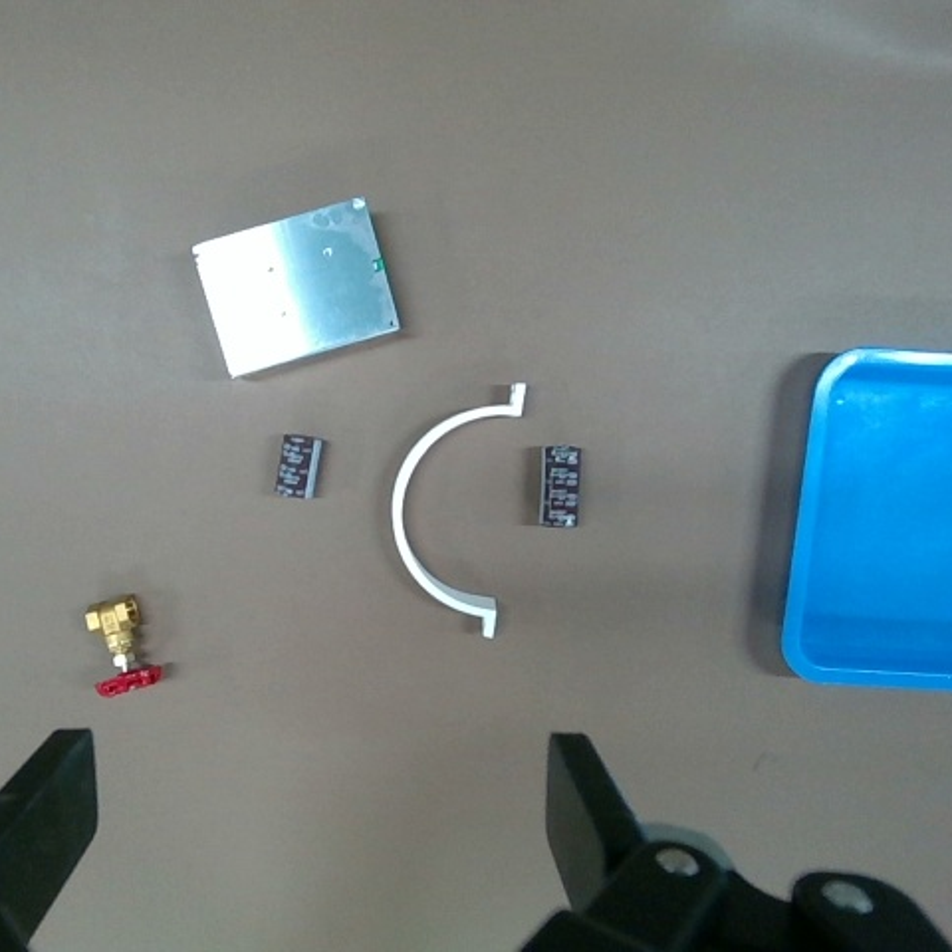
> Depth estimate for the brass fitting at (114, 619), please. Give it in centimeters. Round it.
61 centimeters from the camera.
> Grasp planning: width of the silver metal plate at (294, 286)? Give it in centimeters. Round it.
It's about 13 centimeters across.
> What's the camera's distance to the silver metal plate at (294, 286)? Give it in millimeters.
Roughly 560 millimeters from the viewpoint.
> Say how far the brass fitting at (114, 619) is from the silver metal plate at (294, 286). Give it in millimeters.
About 295 millimeters.
